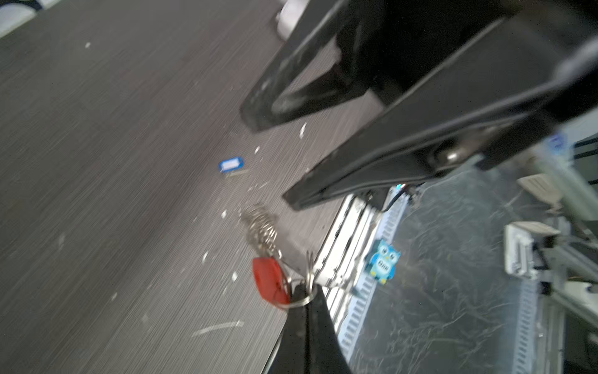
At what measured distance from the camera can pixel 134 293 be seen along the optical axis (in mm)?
331

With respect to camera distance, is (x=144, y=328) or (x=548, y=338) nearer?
(x=144, y=328)

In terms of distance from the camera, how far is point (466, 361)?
413 millimetres

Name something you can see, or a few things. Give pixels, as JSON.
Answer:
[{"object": "red key", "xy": [270, 283]}, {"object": "keyring", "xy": [260, 227]}]

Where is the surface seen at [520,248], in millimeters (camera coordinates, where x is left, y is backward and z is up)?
(-504, -493, -154)

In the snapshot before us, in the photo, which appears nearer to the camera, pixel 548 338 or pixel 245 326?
pixel 245 326

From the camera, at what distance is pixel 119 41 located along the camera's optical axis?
43.6 cm

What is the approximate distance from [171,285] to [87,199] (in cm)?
19.6

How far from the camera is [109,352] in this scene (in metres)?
0.306

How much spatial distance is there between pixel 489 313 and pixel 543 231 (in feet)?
0.794

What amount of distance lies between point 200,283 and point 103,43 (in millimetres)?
492

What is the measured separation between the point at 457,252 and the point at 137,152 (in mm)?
691

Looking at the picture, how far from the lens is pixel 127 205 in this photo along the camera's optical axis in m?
0.360

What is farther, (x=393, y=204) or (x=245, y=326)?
(x=393, y=204)

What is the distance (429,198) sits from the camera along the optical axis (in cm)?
49.6

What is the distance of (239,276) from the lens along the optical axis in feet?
1.213

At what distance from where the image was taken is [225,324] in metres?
0.346

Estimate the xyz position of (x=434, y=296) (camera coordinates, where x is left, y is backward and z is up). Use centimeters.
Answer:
(-26.6, -43.5, -23.0)
